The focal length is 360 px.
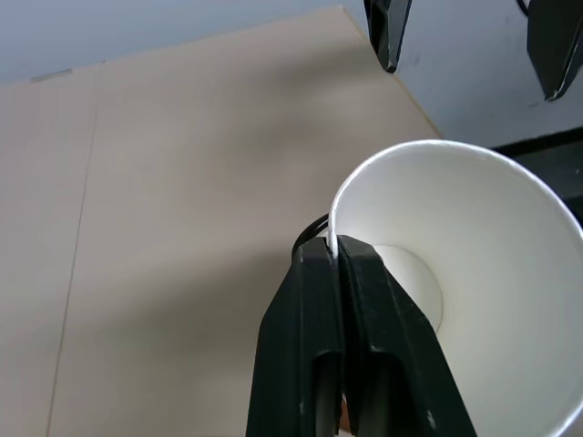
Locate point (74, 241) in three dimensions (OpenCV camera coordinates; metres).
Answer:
(-0.220, 0.021, 0.362)

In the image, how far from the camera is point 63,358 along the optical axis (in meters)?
0.293

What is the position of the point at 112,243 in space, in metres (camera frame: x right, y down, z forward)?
(-0.177, 0.022, 0.354)

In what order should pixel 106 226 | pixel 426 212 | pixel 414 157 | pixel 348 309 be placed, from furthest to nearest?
pixel 106 226
pixel 426 212
pixel 414 157
pixel 348 309

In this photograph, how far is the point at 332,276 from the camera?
72 millimetres

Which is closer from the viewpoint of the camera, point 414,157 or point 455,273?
point 414,157

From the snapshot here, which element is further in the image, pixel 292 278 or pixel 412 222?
pixel 412 222

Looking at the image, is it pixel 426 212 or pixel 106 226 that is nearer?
pixel 426 212

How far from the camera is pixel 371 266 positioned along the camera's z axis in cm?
7.3

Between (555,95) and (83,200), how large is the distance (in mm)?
421

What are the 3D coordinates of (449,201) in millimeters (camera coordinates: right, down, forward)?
(52, -6, 117)

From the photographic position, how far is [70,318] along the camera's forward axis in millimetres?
313

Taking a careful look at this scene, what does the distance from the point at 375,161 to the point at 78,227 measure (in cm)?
37.1

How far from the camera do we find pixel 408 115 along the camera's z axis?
1.330 ft

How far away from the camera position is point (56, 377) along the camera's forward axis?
286 mm

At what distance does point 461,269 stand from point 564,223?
5.2 cm

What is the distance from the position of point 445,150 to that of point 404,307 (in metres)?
0.052

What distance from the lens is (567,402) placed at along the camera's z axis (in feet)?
0.250

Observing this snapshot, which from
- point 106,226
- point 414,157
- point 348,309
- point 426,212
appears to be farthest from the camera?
point 106,226

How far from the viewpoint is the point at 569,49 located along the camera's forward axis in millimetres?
117

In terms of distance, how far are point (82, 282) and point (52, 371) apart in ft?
0.259

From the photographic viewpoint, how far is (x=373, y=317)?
63 mm
